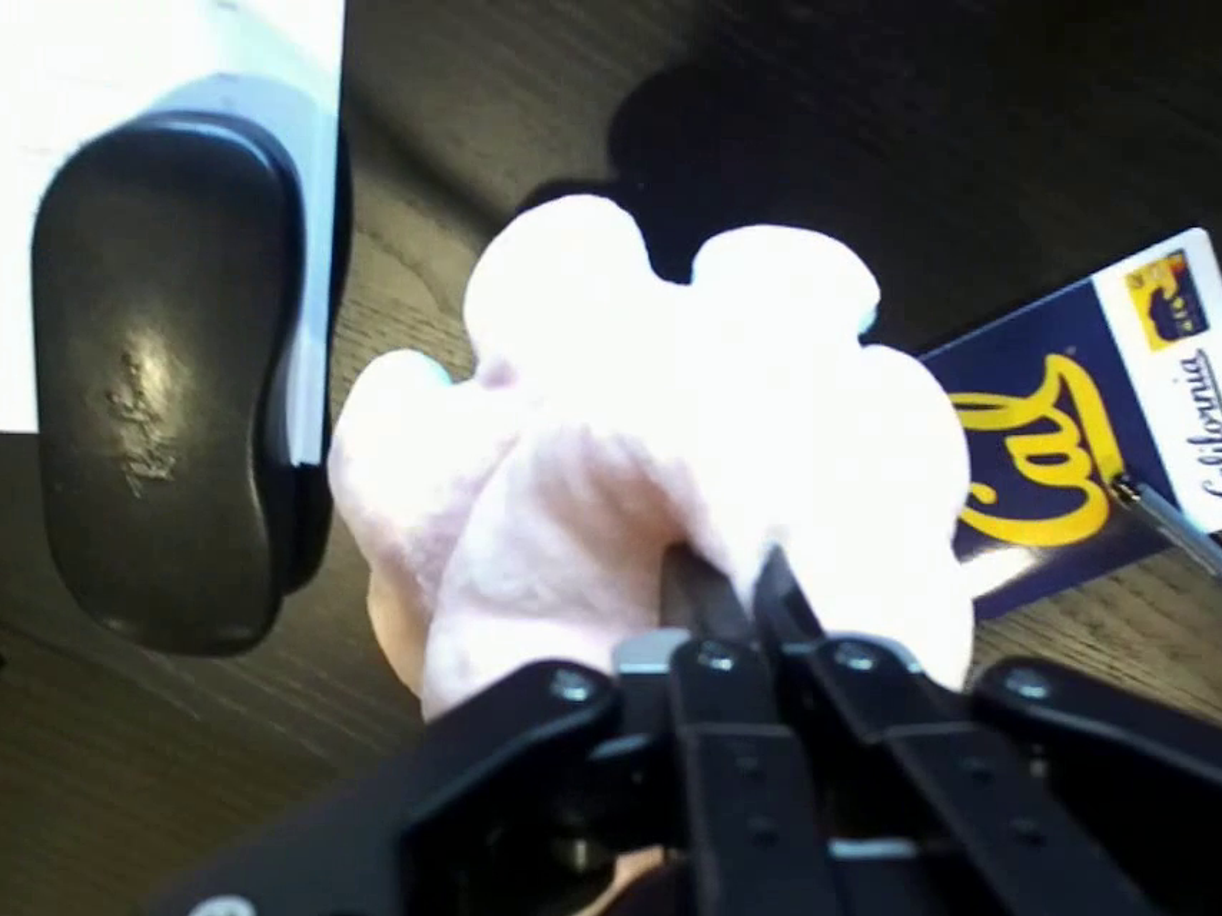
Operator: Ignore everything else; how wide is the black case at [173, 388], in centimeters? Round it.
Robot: 8
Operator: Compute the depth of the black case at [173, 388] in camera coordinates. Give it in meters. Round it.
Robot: 0.30
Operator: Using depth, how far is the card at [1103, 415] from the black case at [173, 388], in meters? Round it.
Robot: 0.28
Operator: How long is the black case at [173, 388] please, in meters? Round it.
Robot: 0.18
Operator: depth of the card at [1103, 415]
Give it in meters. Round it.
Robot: 0.32
